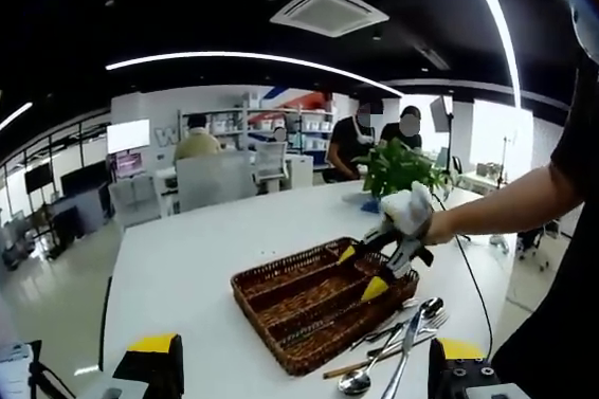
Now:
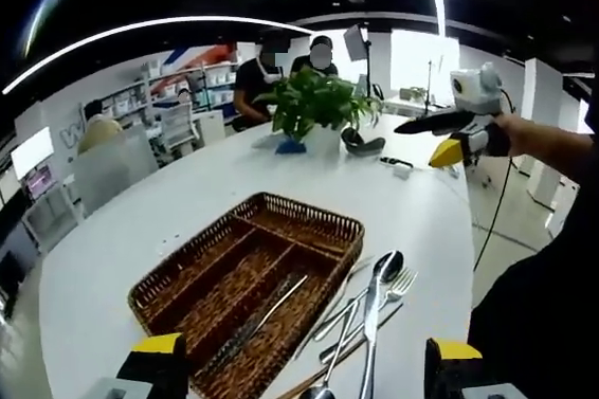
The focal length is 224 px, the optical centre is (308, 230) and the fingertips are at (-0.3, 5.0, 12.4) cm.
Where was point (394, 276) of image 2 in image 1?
[433, 314]
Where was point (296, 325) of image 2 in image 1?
[354, 329]
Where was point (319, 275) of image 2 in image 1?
[378, 302]
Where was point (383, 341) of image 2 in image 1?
[414, 355]
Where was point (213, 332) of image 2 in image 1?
[293, 320]
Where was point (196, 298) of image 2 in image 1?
[284, 297]
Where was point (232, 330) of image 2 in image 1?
[309, 322]
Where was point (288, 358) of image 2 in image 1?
[345, 348]
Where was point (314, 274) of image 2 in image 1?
[376, 300]
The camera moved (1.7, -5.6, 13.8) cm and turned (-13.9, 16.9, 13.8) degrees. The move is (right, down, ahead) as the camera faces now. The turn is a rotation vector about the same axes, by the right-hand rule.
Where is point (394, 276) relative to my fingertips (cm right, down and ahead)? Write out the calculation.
Same point in image 1: (433, 314)
Lens distortion: too large to triangulate
Depth: about 33.6 cm
Right of the camera: about 13.8 cm
Down from the camera: about 7.5 cm
Offset = (right, down, depth) - fingertips = (13.8, 7.5, 33.6) - (-0.3, 5.0, 12.4) = (14.1, 2.5, 21.2) cm
Between the fingers? no
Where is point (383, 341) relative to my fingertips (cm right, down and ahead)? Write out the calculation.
Same point in image 1: (414, 355)
Lens distortion: too large to triangulate
Depth: about 26.3 cm
Right of the camera: about 10.1 cm
Down from the camera: about 15.0 cm
Offset = (right, down, depth) - fingertips = (10.1, 15.0, 26.3) - (-0.3, 5.0, 12.4) = (10.4, 10.0, 13.9) cm
Between the fingers? no
